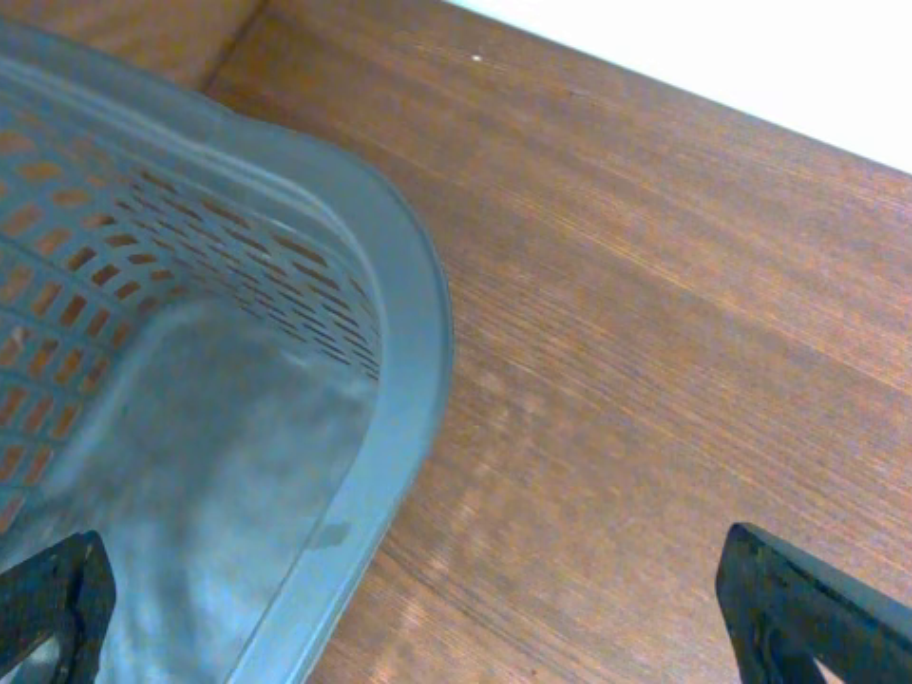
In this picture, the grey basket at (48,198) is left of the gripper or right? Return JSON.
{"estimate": "left"}
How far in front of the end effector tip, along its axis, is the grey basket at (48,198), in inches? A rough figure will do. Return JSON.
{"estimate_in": 11}
